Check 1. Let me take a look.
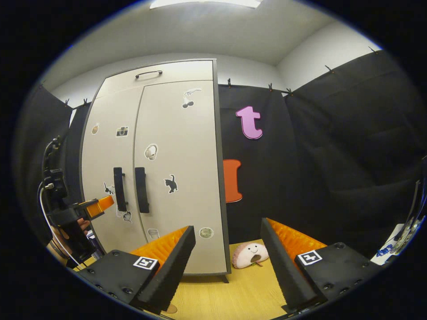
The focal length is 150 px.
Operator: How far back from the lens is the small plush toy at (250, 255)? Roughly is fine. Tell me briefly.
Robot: It's 61 cm away.
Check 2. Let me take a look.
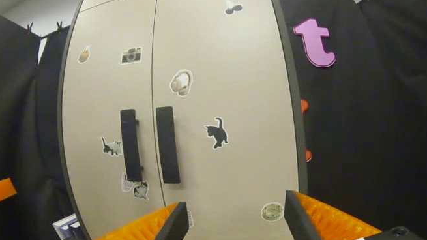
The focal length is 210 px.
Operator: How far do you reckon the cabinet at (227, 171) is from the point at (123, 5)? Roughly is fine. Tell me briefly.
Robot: The distance is about 53 cm.
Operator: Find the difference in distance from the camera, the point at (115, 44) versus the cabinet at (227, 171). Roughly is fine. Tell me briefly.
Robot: Something like 6 cm.
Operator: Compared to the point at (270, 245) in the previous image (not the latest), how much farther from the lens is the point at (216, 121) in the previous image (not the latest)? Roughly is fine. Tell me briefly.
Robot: Approximately 34 cm.
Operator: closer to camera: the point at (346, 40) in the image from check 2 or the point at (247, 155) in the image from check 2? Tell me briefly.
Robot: The point at (247, 155) in the image from check 2 sits closer.
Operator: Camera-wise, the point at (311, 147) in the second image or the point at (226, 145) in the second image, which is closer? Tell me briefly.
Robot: Going with the point at (226, 145) in the second image.
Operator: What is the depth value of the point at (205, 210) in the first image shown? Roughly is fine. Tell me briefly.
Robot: That's 40 cm.
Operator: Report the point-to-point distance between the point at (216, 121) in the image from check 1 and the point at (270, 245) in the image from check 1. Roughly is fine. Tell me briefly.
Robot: They're about 41 cm apart.
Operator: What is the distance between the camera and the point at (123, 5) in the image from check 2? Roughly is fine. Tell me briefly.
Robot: The point at (123, 5) in the image from check 2 sits about 44 cm away.
